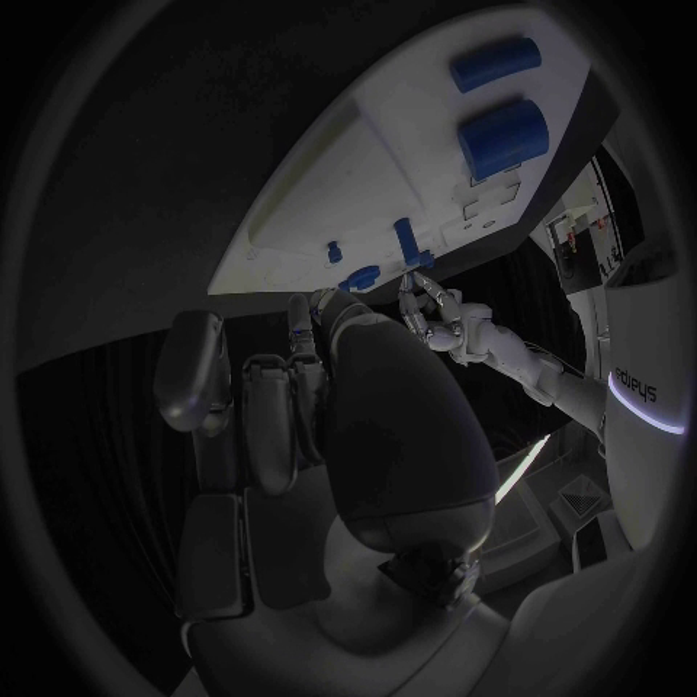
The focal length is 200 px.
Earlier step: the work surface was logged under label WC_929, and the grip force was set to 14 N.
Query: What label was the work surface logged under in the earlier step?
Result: The work surface was logged under label WC_929.
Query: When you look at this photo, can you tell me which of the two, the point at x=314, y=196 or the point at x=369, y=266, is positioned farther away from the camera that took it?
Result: the point at x=369, y=266
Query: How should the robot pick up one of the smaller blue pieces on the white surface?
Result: It should grip the piece gently with its fingertips and avoid knocking the other blue pieces nearby.
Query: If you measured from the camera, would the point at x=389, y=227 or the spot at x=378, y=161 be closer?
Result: the spot at x=378, y=161
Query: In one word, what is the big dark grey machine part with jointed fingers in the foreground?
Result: Hand
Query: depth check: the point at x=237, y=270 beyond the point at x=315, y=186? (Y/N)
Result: Y
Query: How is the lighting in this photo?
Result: The photo is dim, with dark areas around the edges and in the background.
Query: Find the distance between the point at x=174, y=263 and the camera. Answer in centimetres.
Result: 12.4 centimetres
